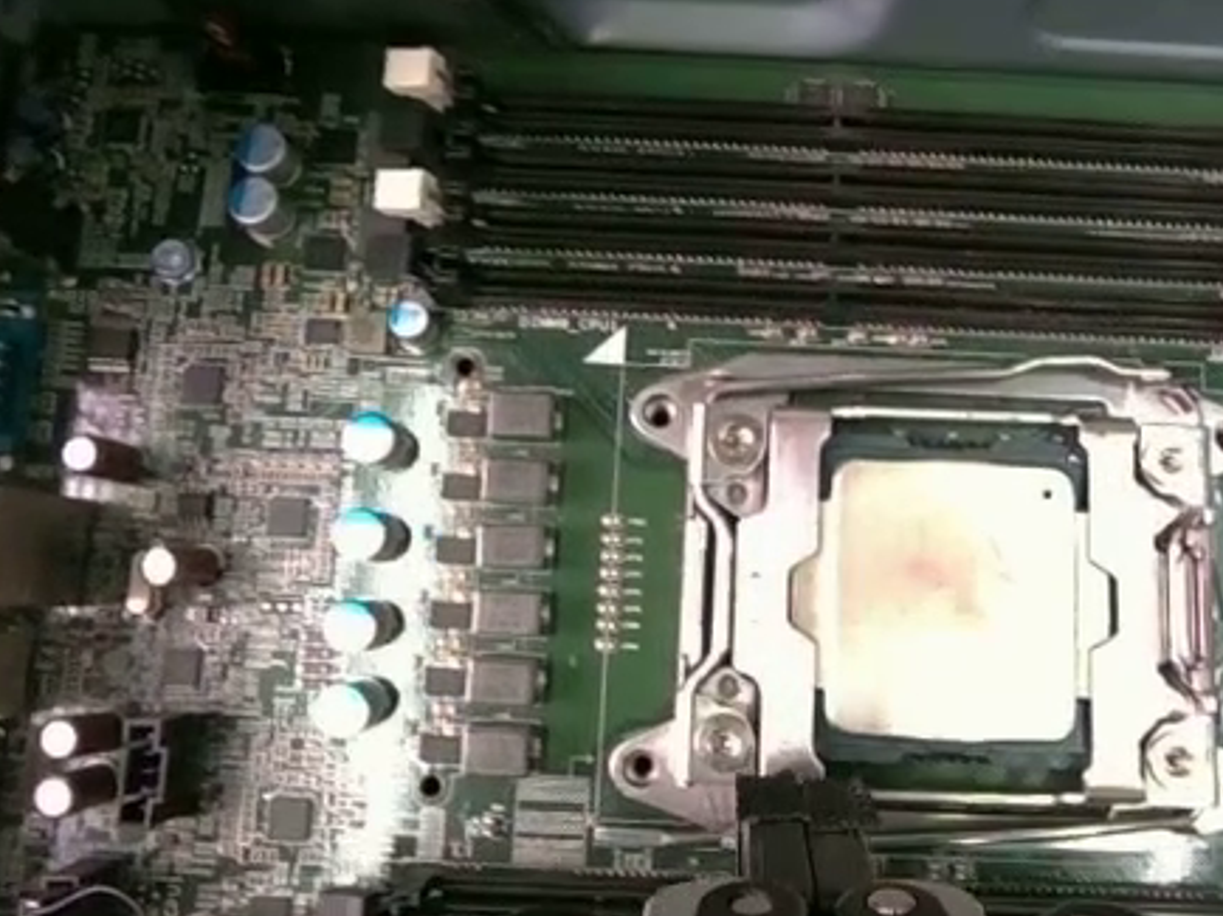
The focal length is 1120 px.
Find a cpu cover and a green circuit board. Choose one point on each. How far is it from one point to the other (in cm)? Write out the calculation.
Cpu cover: pixel (1156, 646), depth ≈ 17.1 cm
Green circuit board: pixel (204, 407), depth ≈ 18.1 cm
Offset in the image plane ≈ 15.6 cm
Depth offset = 18.1 − 17.1 = 1.0 cm
Straight-line distance = √(offset in the image plane² + depth offset²) = √(15.6² + 1.0²) = 15.6 cm
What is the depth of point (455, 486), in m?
0.179
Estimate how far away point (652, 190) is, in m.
0.186
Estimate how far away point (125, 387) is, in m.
0.181
